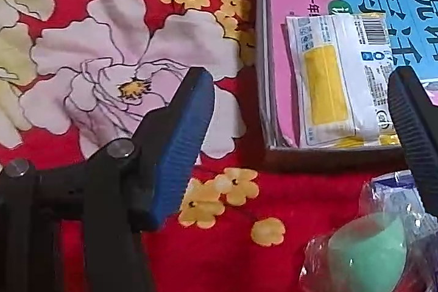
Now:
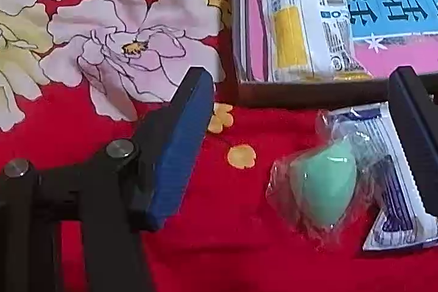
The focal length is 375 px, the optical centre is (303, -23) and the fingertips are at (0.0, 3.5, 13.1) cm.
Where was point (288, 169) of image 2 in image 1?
[325, 249]
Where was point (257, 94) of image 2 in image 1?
[287, 159]
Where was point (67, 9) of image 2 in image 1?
[54, 32]
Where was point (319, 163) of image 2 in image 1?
[362, 241]
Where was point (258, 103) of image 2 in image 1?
[287, 167]
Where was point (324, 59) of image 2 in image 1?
[367, 114]
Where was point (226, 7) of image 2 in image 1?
[245, 39]
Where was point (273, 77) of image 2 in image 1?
[307, 136]
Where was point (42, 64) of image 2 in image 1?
[23, 102]
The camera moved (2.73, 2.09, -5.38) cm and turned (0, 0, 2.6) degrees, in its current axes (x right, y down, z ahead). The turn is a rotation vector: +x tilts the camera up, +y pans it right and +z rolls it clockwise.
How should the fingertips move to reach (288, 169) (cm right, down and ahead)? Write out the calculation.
Same point in image 1: (325, 249)
Lens distortion: too large to triangulate
Estimated depth ~ 19.8 cm
Right of the camera ~ -0.9 cm
Down from the camera ~ 11.2 cm
From the fingertips = (right, down, depth) - fingertips = (-0.9, 11.2, 19.8) - (0.0, 3.5, 13.1) = (-0.9, 7.7, 6.7) cm
Is that point where the fingertips would close? no
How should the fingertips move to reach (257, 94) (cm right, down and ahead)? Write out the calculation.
Same point in image 1: (287, 159)
Lens distortion: too large to triangulate
Estimated depth ~ 23.9 cm
Right of the camera ~ -3.1 cm
Down from the camera ~ 7.8 cm
From the fingertips = (right, down, depth) - fingertips = (-3.1, 7.8, 23.9) - (0.0, 3.5, 13.1) = (-3.1, 4.3, 10.8) cm
Is that point where the fingertips would close? no
